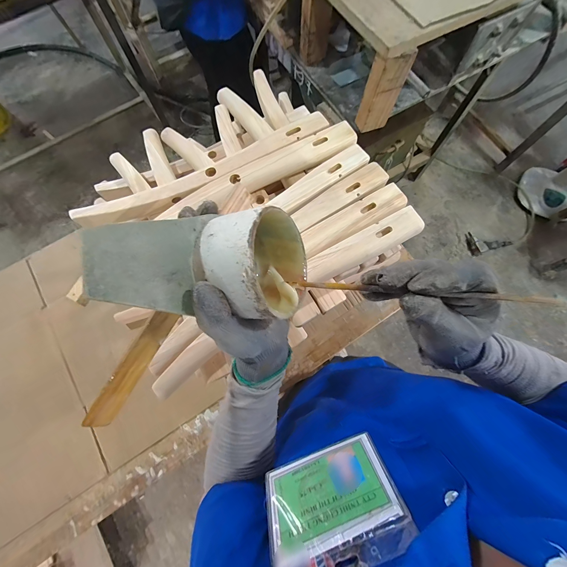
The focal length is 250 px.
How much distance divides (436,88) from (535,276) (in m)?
1.369

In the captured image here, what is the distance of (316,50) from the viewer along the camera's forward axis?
2.466 ft

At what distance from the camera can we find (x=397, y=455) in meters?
0.210

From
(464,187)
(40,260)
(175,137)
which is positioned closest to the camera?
(175,137)

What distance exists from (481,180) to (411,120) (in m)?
0.888

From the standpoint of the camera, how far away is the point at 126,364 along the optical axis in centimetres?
18.8

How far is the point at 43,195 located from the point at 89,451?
6.531 feet

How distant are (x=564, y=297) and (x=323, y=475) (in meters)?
2.072

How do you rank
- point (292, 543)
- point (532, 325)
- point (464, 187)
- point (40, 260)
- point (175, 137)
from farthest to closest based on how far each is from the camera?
point (464, 187) > point (532, 325) > point (40, 260) > point (175, 137) > point (292, 543)

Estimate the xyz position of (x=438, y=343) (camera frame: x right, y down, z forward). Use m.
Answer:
(0.122, 0.047, 0.200)

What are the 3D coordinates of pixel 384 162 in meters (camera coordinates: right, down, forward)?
(0.484, -0.577, 1.215)

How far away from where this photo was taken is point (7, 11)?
3.437 ft

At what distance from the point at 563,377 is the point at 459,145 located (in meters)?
2.006

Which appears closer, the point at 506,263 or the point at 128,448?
the point at 128,448

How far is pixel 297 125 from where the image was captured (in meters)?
0.450

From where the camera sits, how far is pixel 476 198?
161.6cm

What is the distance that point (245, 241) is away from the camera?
0.500 ft

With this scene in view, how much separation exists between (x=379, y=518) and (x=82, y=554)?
1586 mm

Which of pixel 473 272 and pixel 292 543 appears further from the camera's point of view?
pixel 473 272

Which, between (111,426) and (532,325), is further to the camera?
(532,325)

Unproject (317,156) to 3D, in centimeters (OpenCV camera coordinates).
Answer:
(5.7, -21.6, 43.4)

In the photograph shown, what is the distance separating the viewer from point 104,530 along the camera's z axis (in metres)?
1.093

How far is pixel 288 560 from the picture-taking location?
17.3 cm
